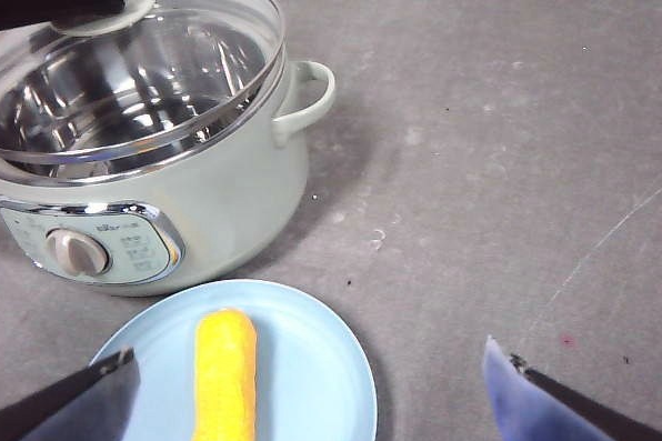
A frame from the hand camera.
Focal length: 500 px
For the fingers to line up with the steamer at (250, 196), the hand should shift 4.5 centimetres to the left.
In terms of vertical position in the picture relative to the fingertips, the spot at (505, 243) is further up.
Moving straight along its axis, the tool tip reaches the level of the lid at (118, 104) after 36.5 centimetres.
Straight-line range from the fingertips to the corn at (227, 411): 18.8 centimetres.
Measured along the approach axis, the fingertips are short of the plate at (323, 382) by 17.3 centimetres.
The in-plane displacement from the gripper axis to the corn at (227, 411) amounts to 5.3 centimetres to the left and 12.0 centimetres down.
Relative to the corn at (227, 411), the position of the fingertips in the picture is higher.
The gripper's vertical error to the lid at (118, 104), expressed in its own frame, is 4.3 centimetres up.
